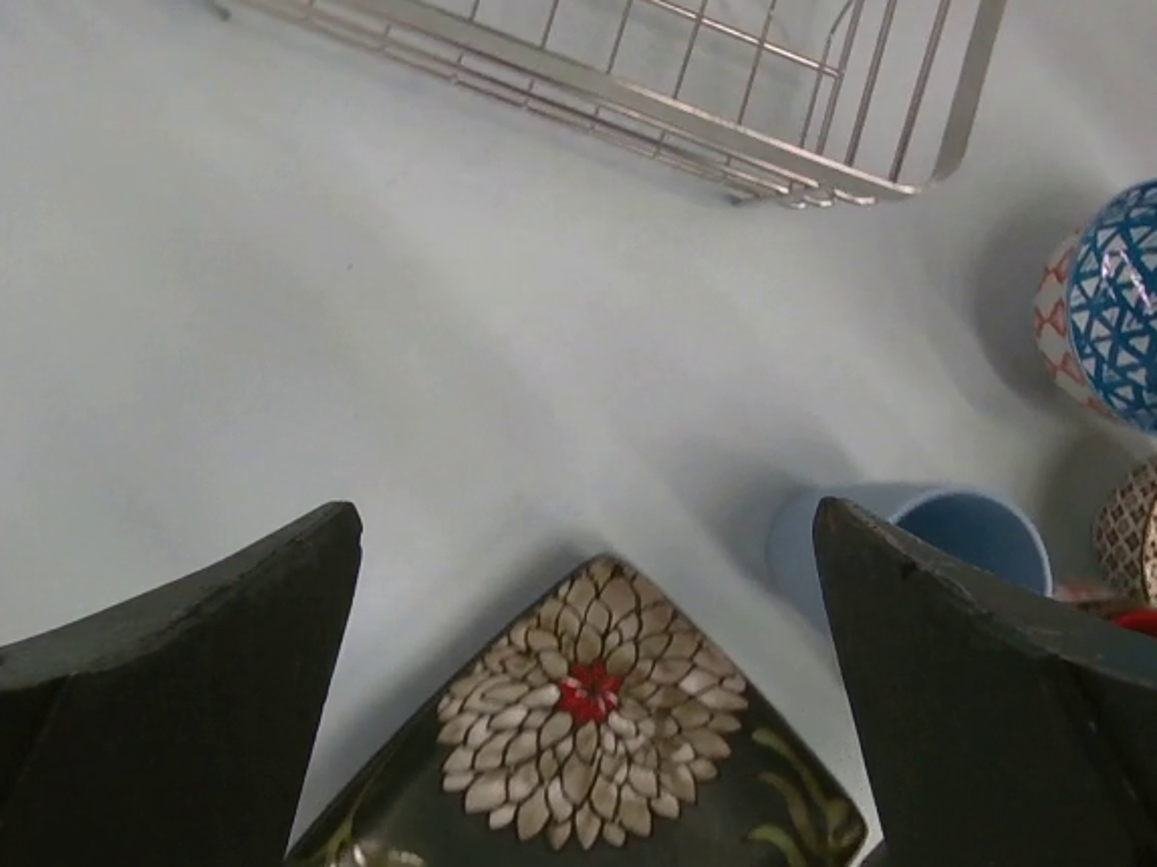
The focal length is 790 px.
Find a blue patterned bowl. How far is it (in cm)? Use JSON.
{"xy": [1147, 283], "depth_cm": 39.2}
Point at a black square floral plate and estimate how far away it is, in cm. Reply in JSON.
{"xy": [601, 761], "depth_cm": 34.6}
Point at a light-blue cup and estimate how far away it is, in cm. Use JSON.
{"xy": [964, 521], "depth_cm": 29.6}
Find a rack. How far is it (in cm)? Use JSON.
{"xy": [803, 71], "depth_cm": 37.0}
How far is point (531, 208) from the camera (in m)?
0.34
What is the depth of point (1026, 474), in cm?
39.8
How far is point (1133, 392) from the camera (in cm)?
38.7
